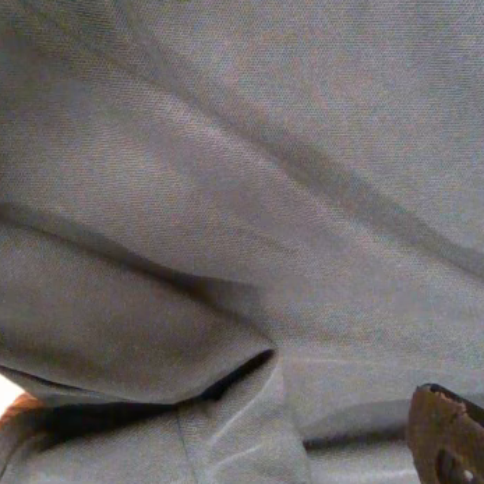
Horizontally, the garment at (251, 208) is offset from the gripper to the right.
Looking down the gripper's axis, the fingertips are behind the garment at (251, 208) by 9.0 centimeters.
